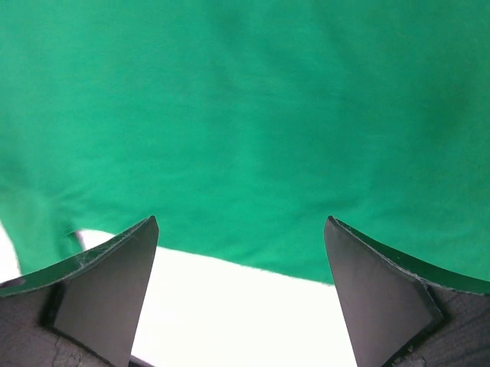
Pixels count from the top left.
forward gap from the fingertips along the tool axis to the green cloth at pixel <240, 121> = 8.7 cm
